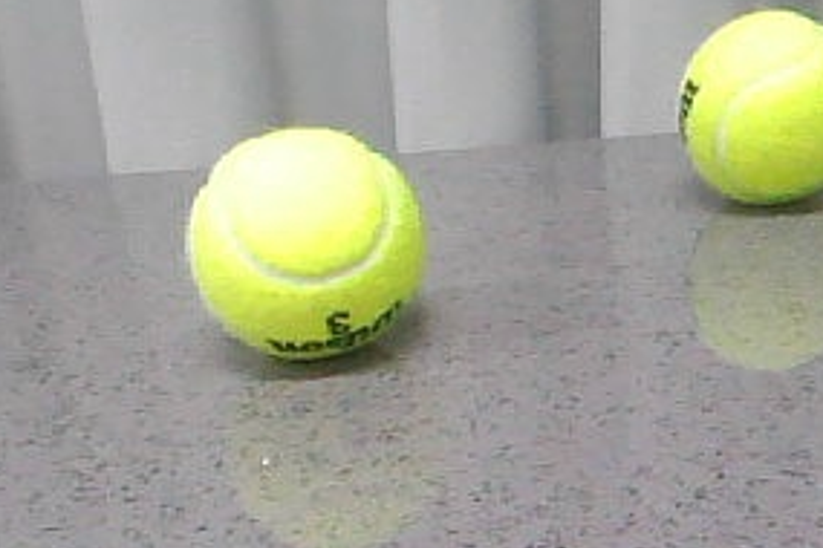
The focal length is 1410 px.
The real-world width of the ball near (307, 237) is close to 66 millimeters.
